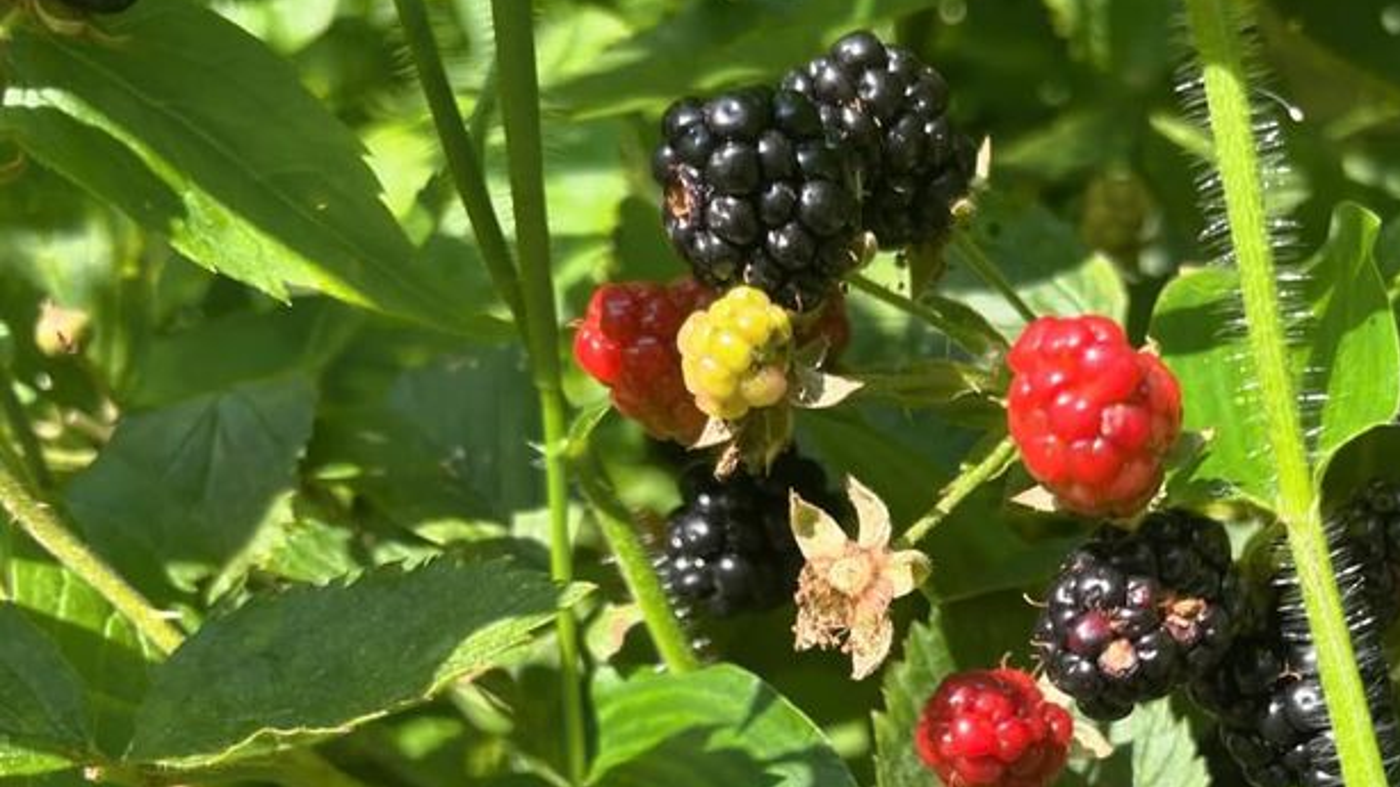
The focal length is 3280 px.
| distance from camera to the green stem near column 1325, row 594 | 23 cm |
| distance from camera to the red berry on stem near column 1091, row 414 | 25 cm |
